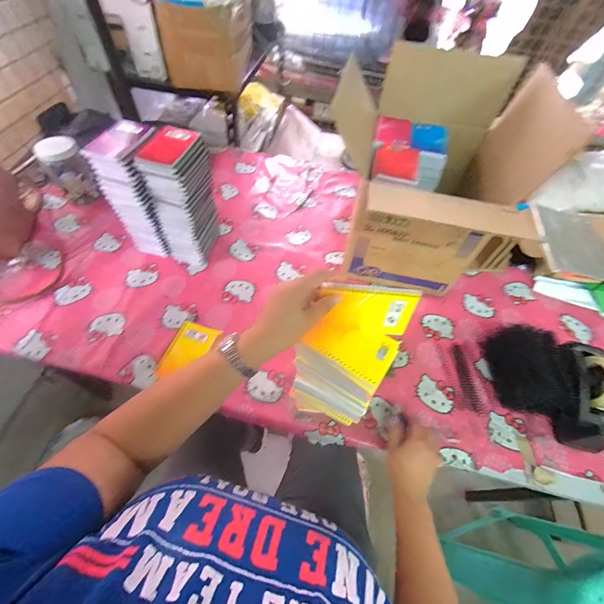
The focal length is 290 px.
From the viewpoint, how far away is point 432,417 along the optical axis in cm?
61.9

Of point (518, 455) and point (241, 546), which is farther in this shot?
point (518, 455)

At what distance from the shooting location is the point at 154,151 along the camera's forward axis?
0.587 metres

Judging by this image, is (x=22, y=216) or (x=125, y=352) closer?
(x=125, y=352)

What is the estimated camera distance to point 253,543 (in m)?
0.256

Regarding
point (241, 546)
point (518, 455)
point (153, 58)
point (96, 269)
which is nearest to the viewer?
point (241, 546)

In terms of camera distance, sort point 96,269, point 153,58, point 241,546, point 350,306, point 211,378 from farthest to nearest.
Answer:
point 153,58 → point 96,269 → point 350,306 → point 211,378 → point 241,546

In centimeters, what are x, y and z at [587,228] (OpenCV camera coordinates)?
(81.5, -20.9, 84.2)

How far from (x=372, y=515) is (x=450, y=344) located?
747 mm

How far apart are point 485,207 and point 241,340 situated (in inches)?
19.07

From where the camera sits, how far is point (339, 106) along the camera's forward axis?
71.1cm

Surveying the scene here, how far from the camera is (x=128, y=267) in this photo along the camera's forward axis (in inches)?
30.34

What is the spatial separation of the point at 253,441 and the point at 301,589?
77.5cm

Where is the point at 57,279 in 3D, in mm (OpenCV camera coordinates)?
(-604, -56, 727)

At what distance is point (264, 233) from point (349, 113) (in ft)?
1.246

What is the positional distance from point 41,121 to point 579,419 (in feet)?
5.054

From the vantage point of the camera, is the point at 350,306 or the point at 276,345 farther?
the point at 350,306

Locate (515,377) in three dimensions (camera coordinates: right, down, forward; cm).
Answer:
(46.6, 16.4, 64.2)

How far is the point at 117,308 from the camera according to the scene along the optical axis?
705 millimetres

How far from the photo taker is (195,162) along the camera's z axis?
64.1 centimetres

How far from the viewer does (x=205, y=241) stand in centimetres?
78.0

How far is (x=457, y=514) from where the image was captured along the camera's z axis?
1145 mm

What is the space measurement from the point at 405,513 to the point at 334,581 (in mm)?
263
